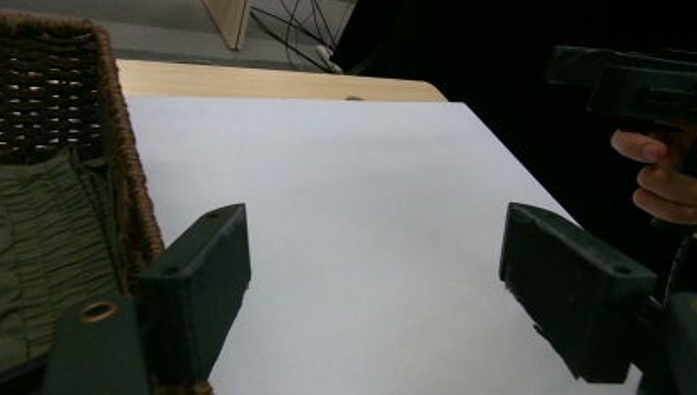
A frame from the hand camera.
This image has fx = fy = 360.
From the point at (310, 312) to the basket at (119, 156) it is 18.6 cm.
Between the basket at (119, 156) and the point at (310, 312), the lens is nearest to the basket at (119, 156).
Looking at the point at (560, 310) and the point at (435, 201), the one further back is the point at (435, 201).
Of the point at (579, 335) and the point at (630, 76), nearest the camera position is the point at (579, 335).
distance from the point at (393, 293) to the point at (579, 335) is roughly 29.2 cm
Relative to the camera, the point at (295, 287) sits at a depth of 31.8 cm.
